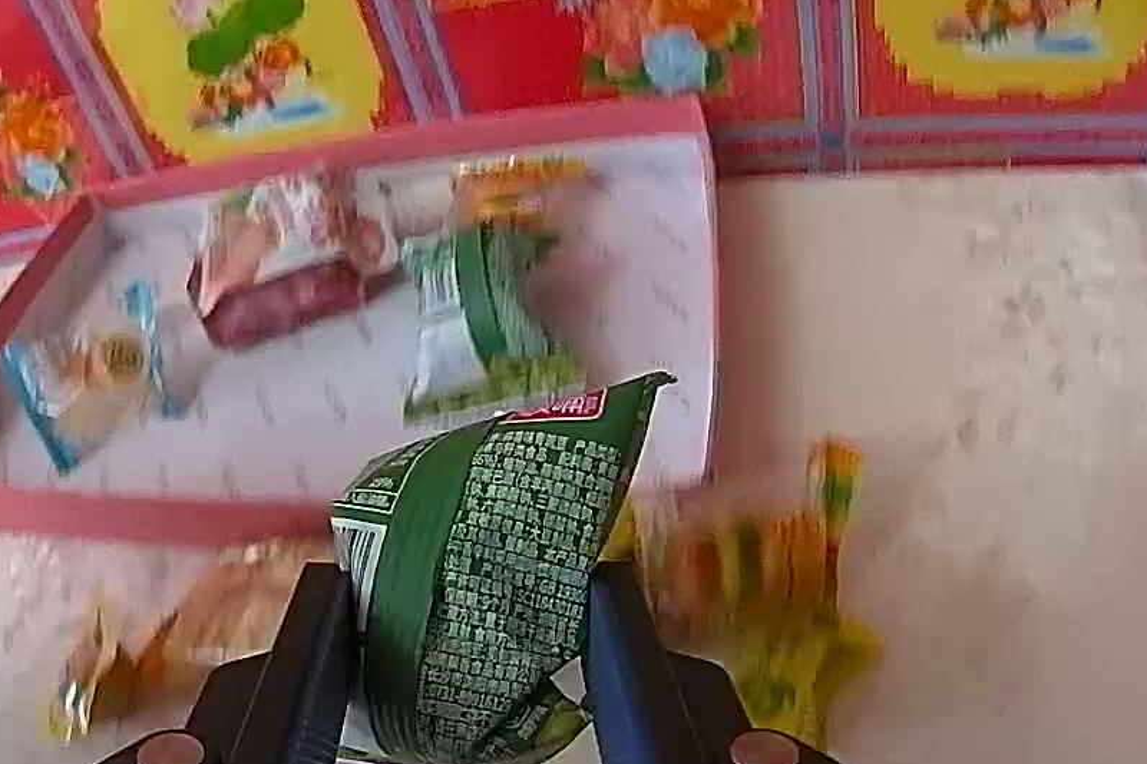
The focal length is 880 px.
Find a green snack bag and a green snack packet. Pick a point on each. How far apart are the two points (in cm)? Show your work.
Green snack bag: pixel (483, 351), depth ≈ 24.9 cm
Green snack packet: pixel (468, 539), depth ≈ 11.4 cm
Difference across the image ≈ 2.6 cm
Depth difference = 24.9 − 11.4 = 13.5 cm
Straight-line distance = √(difference across the image² + depth difference²) = √(2.6² + 13.5²) = 13.7 cm
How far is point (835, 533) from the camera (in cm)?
17.2
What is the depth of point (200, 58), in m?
0.327
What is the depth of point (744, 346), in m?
0.256
